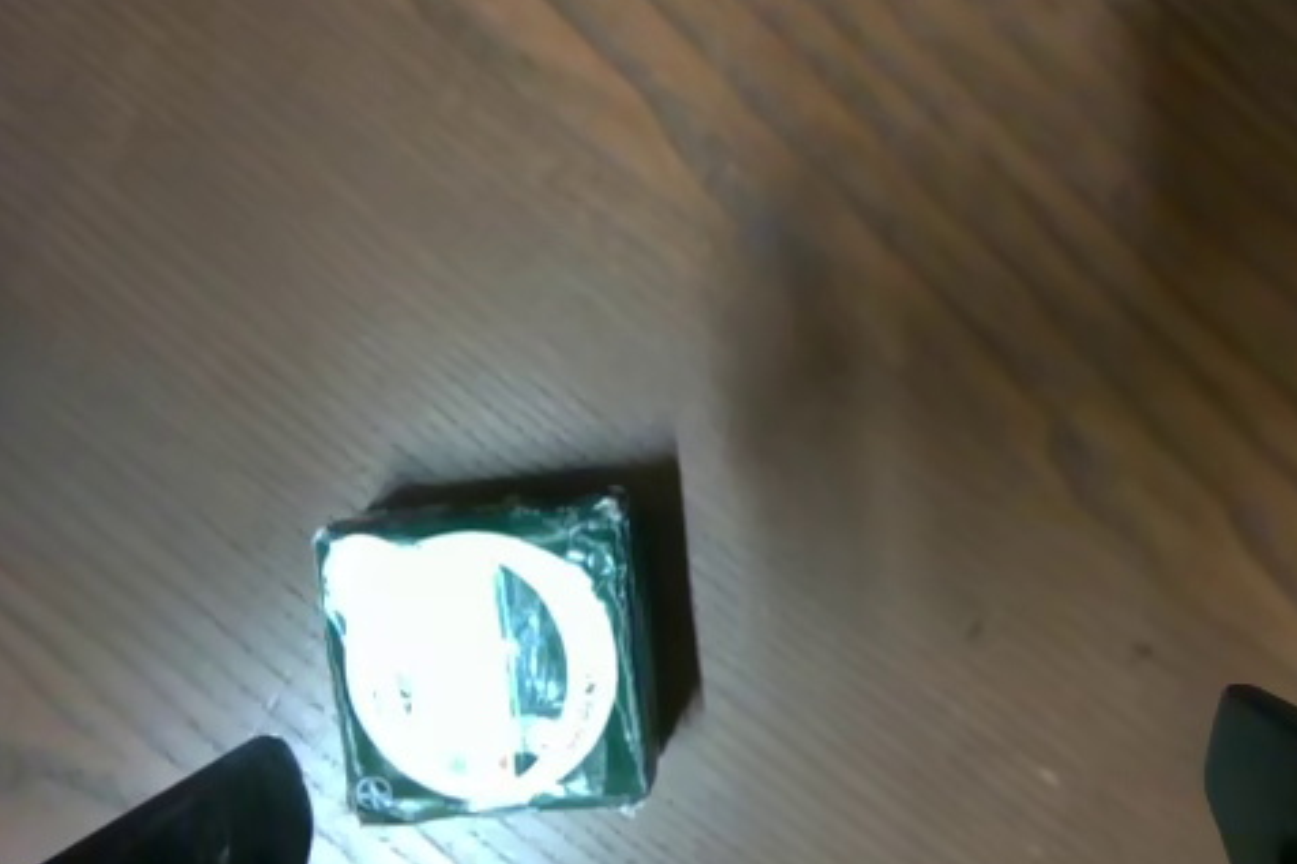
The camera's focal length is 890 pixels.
**Question:** is the green packet located at <480, 598> thinner than 4.4 inches across
Options: No | Yes
**Answer:** Yes

**Question:** the depth at the green packet located at <480, 598>?
Options: 12.6 inches | 43.0 inches | 6.9 inches | 23.3 inches
**Answer:** 6.9 inches

